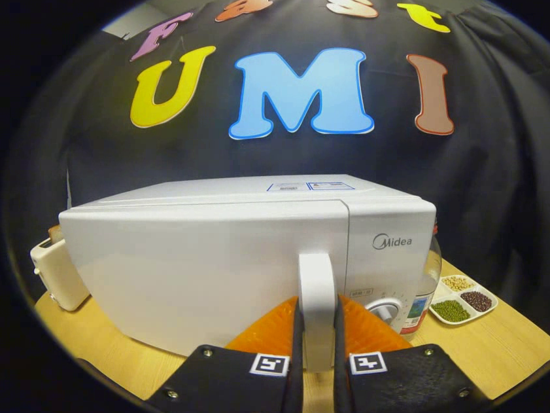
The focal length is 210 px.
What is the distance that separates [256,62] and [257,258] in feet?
1.84

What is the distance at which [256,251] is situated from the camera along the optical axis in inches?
5.98

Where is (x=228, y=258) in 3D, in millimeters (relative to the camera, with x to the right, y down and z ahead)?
(-36, 44, 156)

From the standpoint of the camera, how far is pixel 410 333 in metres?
0.20

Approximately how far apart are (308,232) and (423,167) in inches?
18.93

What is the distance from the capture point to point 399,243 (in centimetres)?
13.9

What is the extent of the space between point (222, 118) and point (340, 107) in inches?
11.19

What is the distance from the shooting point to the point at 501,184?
376mm

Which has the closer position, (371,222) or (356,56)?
(371,222)

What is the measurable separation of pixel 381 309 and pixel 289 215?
0.400 feet

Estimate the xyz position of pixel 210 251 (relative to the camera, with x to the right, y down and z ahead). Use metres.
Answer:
(-0.050, 0.038, 0.156)

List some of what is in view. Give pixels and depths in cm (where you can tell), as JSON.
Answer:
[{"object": "cream toaster", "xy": [55, 272]}, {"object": "label", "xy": [417, 310], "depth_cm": 19.0}, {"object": "wooden table", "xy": [502, 348]}, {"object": "white microwave", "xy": [202, 259], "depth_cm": 15.9}, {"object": "round dial", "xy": [384, 311], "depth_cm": 14.5}]

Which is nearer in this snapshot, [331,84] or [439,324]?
[439,324]

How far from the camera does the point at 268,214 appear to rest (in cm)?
14.6

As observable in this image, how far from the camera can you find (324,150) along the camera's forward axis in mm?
464

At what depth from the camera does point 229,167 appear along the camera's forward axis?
1.664 feet

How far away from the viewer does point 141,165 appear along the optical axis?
21.57 inches

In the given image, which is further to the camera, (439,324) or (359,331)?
(439,324)
